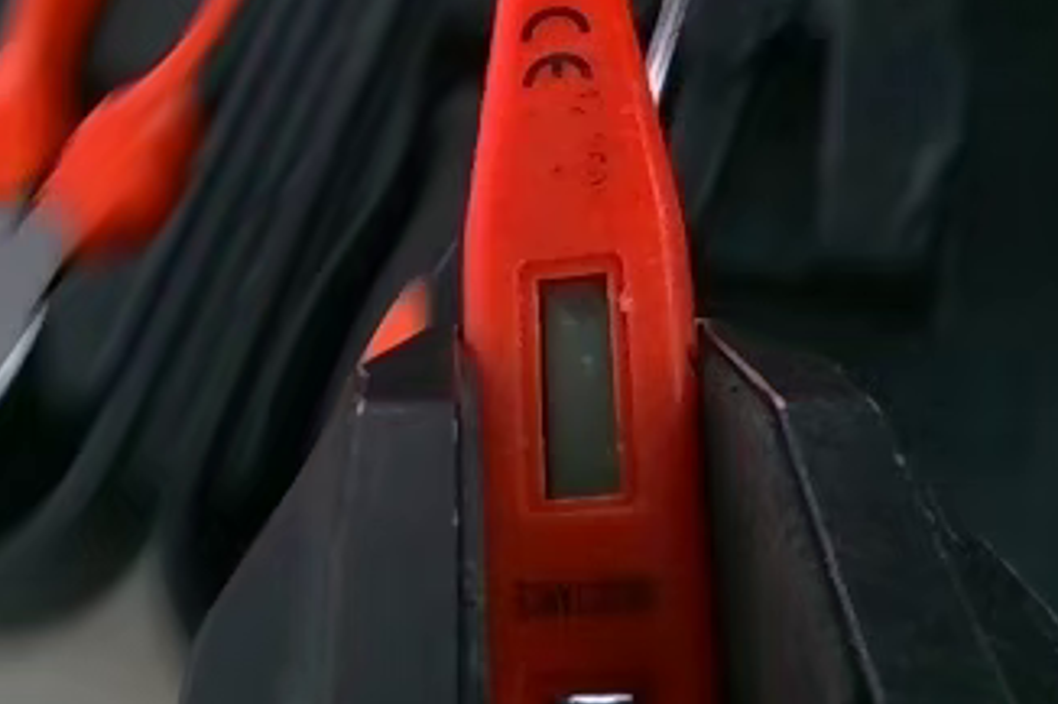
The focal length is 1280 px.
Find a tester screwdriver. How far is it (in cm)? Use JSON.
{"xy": [572, 400], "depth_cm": 8.7}
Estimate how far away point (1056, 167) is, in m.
0.189
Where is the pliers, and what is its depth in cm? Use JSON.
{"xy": [27, 215], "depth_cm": 19.4}
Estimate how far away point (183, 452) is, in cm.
16.8
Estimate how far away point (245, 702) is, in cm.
6.1
